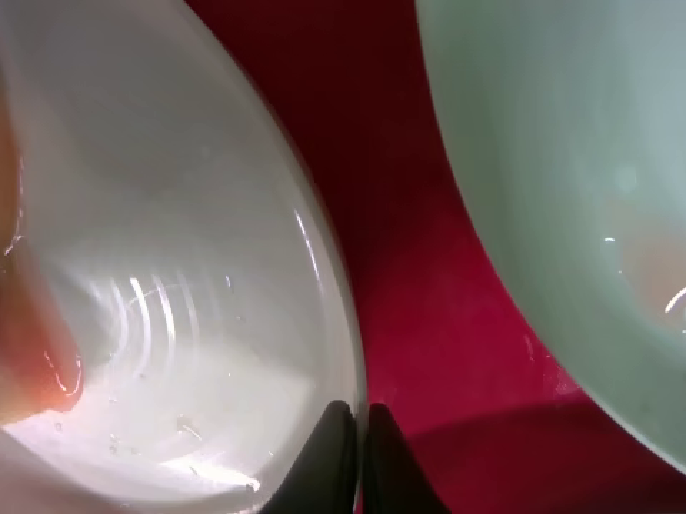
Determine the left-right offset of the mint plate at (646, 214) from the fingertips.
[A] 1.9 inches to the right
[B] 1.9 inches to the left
[A]
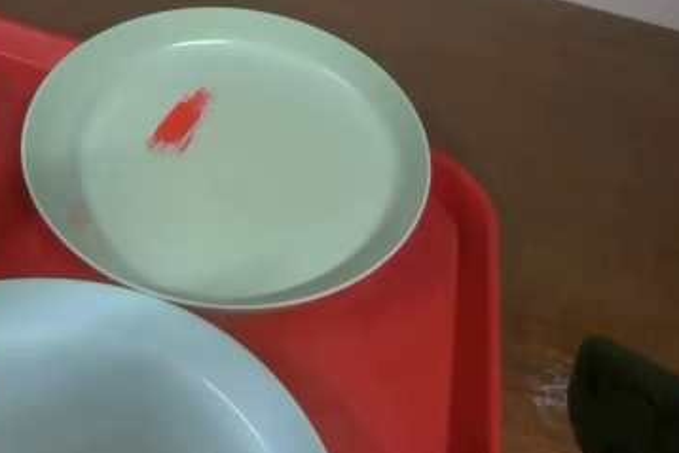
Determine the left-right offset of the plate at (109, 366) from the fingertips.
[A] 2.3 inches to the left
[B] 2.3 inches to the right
[A]
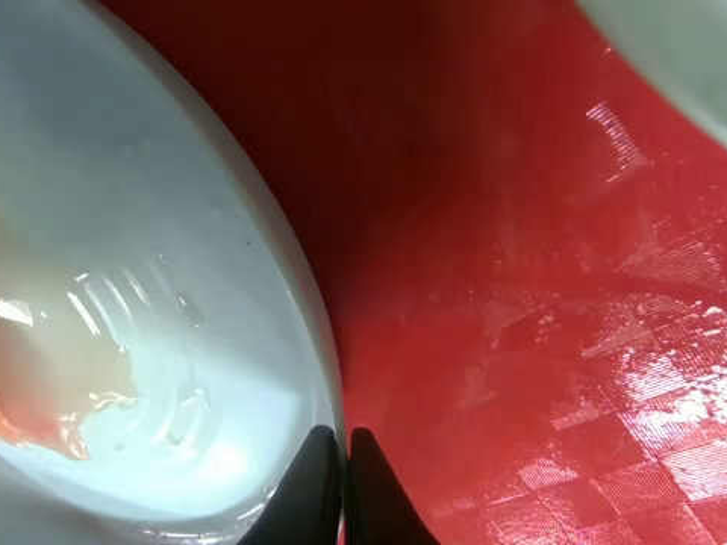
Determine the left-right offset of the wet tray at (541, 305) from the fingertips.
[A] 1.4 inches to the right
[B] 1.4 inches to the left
[A]
